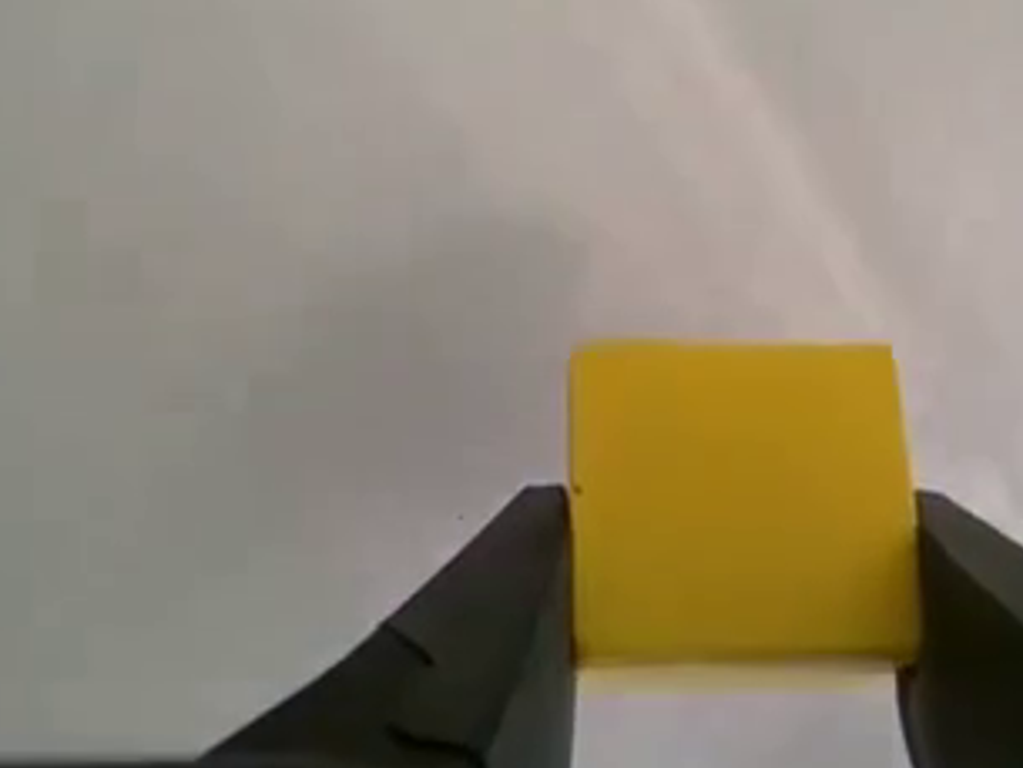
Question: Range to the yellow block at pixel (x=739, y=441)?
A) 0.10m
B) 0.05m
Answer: A

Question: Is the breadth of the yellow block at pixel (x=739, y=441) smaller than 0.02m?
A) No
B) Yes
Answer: A

